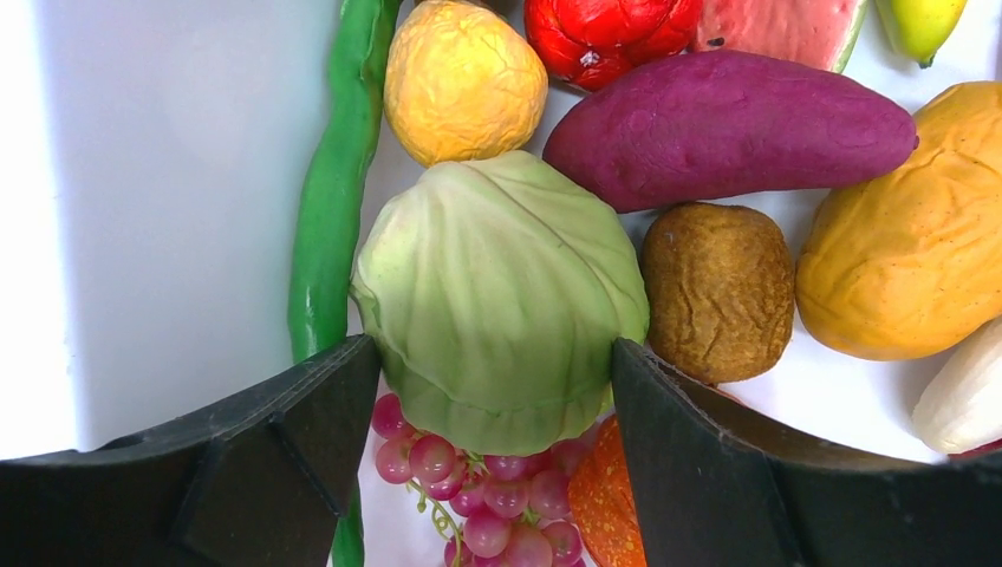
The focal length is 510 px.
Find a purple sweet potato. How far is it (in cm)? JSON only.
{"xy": [724, 123], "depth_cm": 15.2}
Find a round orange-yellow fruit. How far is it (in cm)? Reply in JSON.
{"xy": [464, 95], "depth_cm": 16.2}
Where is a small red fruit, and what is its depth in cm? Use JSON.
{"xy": [596, 38], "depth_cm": 16.2}
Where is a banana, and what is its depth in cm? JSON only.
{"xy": [916, 24], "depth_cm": 16.4}
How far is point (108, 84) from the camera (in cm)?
10.4
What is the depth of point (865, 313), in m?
0.151
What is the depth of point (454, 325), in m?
0.138
